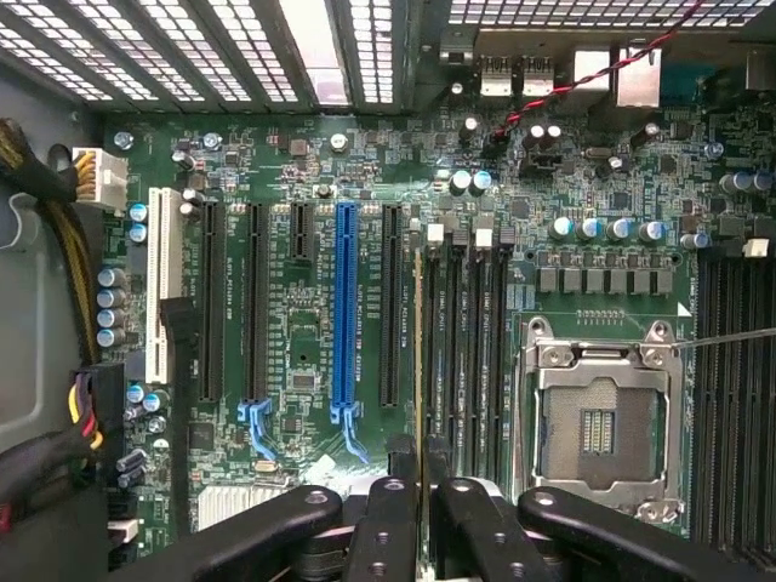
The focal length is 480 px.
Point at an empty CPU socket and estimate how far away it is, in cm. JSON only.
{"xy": [600, 420], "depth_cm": 21.7}
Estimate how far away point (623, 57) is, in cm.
18.8
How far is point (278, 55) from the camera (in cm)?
16.8
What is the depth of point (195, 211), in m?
0.215
